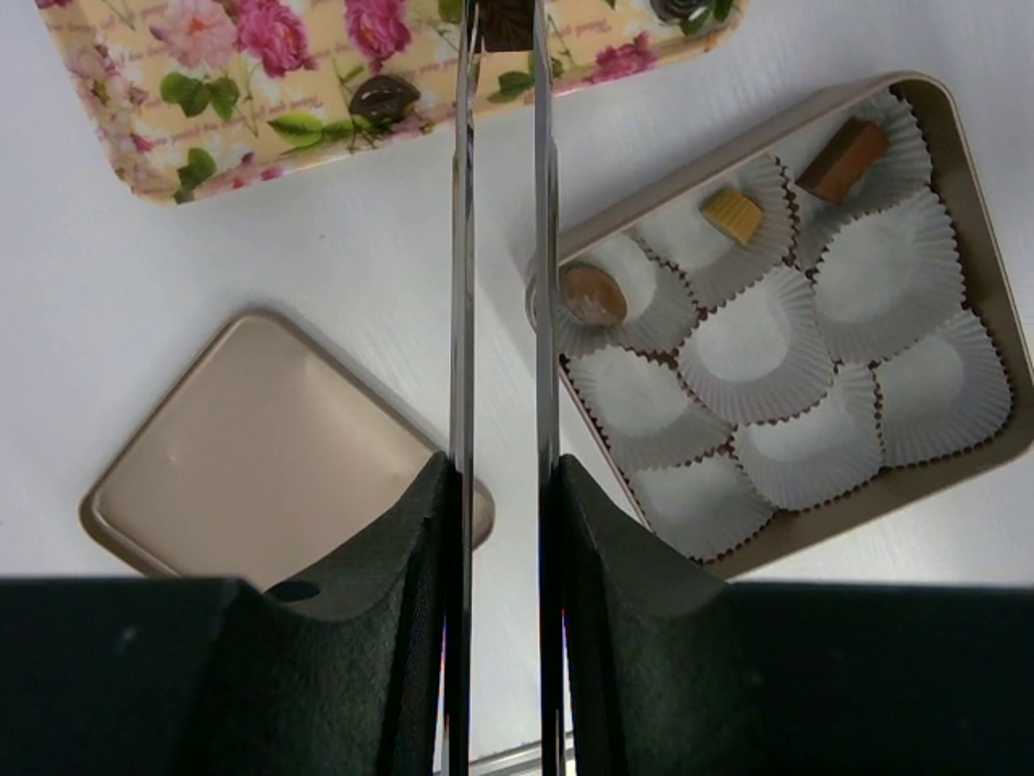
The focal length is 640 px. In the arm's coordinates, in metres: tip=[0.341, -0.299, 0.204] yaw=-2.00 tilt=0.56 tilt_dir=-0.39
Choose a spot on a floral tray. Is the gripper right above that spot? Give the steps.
Floral tray: at (210, 97)
Going straight down, the gripper lands at: (517, 311)
Offset right in the image ≈ -0.144 m
Offset up in the image ≈ 0.103 m
Image right, in the arm's axes = (cos(yaw), sin(yaw)) = (cos(-2.00), sin(-2.00)) = (-0.416, -0.909)
Image up, in the arm's axes = (-sin(yaw), cos(yaw)) = (0.909, -0.416)
Move = offset right × image right + offset up × image up = -0.144 × (-0.416, -0.909) + 0.103 × (0.909, -0.416) = (0.154, 0.088) m
New position = tip + move = (0.341, -0.299) + (0.154, 0.088) = (0.495, -0.211) m
Distance to move = √(0.154² + 0.088²) = 0.177 m
Lined up (within 0.02 m)? 0.177 ≥ 0.02, so no
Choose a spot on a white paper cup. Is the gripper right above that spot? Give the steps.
White paper cup: at (802, 461)
Going straight down, the gripper lands at: (517, 311)
Offset right in the image ≈ 0.157 m
Offset up in the image ≈ -0.082 m
Image right, in the arm's axes = (cos(yaw), sin(yaw)) = (cos(-2.00), sin(-2.00)) = (-0.416, -0.909)
Image up, in the arm's axes = (-sin(yaw), cos(yaw)) = (0.909, -0.416)
Move = offset right × image right + offset up × image up = 0.157 × (-0.416, -0.909) + (-0.082) × (0.909, -0.416) = (-0.140, -0.109) m
New position = tip + move = (0.341, -0.299) + (-0.140, -0.109) = (0.201, -0.408) m
Distance to move = √((-0.140)² + (-0.109)²) = 0.177 m
Lined up (within 0.02 m)? 0.177 ≥ 0.02, so no
